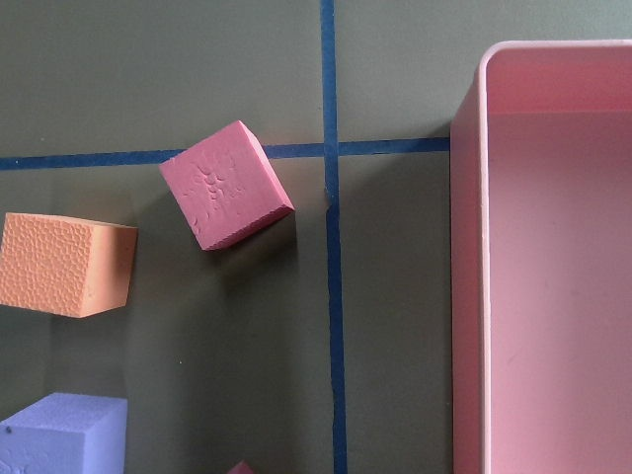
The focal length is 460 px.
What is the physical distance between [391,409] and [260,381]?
0.100m

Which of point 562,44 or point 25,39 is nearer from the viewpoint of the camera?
point 562,44

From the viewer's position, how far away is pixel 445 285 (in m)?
0.336

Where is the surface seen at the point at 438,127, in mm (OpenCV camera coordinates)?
(90, -79, 336)

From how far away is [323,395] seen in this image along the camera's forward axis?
13.43 inches

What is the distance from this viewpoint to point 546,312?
1.077 ft

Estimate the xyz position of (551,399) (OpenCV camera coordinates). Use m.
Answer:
(0.168, 0.118, 0.328)

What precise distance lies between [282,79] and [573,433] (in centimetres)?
33.3

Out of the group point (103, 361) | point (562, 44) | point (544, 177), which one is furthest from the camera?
point (103, 361)

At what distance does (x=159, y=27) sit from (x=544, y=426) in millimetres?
411

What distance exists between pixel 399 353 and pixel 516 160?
164mm

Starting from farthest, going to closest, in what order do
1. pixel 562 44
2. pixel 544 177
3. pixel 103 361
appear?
pixel 103 361, pixel 544 177, pixel 562 44

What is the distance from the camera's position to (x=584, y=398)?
0.326 metres

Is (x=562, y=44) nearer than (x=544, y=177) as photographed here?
Yes

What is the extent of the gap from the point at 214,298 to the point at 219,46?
0.191 meters

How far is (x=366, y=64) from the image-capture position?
0.339 metres

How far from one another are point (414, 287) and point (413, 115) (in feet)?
0.418

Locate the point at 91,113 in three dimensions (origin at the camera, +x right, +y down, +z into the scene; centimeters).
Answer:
(-17.4, -9.5, 35.2)

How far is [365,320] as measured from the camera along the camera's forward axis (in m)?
0.339

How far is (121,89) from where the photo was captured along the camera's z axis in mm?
351

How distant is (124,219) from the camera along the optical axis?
350 millimetres

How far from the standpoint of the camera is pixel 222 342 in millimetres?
346

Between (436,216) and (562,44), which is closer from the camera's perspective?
(562,44)
